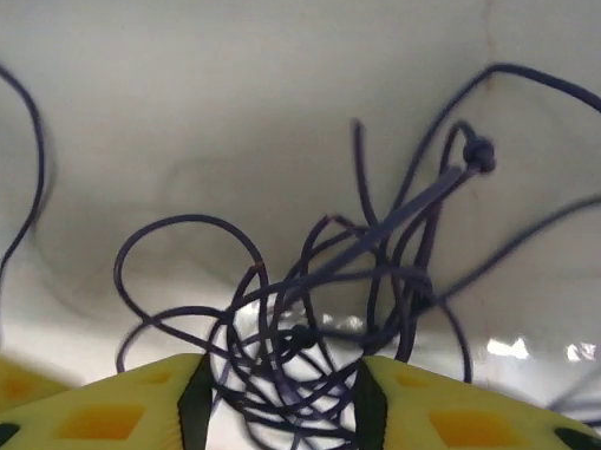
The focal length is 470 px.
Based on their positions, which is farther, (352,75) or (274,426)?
(274,426)

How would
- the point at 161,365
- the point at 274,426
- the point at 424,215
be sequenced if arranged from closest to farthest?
the point at 161,365
the point at 424,215
the point at 274,426

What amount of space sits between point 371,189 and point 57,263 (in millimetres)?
96

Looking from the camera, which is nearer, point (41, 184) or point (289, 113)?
point (289, 113)

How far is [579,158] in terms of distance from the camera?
0.097 meters

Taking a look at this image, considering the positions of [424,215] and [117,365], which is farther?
[117,365]

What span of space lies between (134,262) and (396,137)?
79 millimetres

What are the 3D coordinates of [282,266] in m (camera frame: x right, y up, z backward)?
(-0.005, -0.010, -0.119)

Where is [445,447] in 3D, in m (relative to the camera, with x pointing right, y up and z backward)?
(0.019, -0.029, -0.062)

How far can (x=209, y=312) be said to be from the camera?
0.128 m

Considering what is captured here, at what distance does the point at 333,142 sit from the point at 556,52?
0.048m

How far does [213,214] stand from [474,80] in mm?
69

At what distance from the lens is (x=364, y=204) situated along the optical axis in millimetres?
110

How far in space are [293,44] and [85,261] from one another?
86 millimetres

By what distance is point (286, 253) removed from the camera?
11.8cm

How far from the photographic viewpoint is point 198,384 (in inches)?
3.54

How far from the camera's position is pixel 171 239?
12.5 cm

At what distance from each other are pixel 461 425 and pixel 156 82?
10.0 centimetres

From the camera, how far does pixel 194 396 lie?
86 mm

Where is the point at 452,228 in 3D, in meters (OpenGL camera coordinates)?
(0.034, -0.001, -0.107)

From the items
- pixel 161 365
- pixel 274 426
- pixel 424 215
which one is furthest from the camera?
pixel 274 426

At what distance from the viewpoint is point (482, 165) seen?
10.2 centimetres

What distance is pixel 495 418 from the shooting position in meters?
0.072
